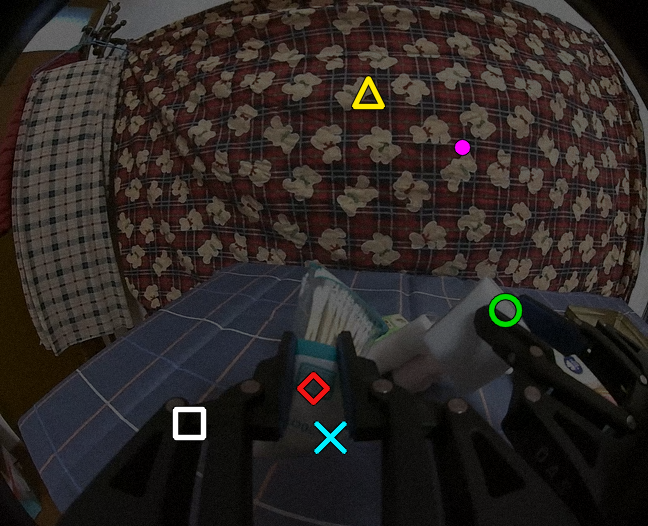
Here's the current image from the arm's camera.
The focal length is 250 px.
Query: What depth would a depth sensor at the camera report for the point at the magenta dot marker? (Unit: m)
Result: It's 0.352 m away.
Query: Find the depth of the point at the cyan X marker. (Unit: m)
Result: I'd estimate 0.095 m.
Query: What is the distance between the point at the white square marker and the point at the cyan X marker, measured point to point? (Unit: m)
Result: Estimated: 0.063 m.
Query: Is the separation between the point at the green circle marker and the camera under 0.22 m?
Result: Yes
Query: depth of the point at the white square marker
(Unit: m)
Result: About 0.060 m.
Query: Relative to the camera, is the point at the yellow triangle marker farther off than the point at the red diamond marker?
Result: Yes
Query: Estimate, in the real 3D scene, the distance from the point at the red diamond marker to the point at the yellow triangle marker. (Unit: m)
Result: The distance is about 0.476 m.
